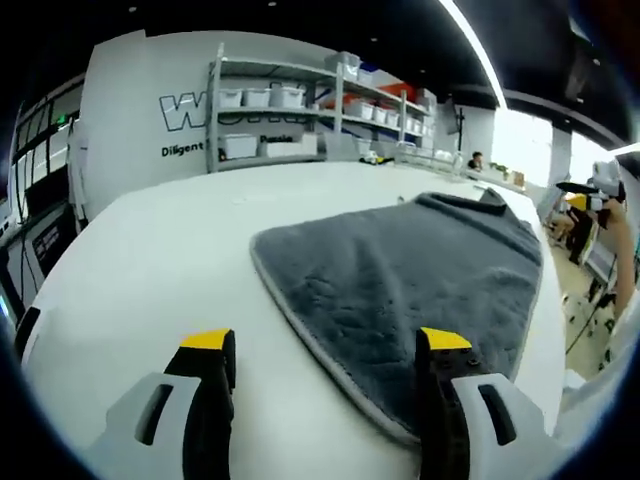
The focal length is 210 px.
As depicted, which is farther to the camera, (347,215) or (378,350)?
(347,215)

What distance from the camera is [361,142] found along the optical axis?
2.891m

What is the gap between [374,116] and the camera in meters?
2.801

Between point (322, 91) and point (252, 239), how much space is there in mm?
3282

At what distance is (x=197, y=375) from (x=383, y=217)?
0.340 meters

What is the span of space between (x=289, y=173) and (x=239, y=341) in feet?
2.409

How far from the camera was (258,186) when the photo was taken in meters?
0.572

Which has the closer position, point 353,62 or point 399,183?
point 399,183

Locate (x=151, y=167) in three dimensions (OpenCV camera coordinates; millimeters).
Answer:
(-1975, -817, 1724)

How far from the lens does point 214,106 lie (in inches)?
58.33

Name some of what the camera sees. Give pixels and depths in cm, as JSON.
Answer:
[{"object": "white desk", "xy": [150, 270], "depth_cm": 18.8}]

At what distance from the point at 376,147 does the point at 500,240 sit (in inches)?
132.41

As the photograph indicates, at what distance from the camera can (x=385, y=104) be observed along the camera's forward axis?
11.361 ft

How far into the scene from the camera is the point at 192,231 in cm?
28.9

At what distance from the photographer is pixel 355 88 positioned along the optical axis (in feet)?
8.552

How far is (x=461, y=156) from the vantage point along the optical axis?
37.12 inches

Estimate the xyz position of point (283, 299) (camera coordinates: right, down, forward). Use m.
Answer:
(-0.033, 0.049, 0.166)
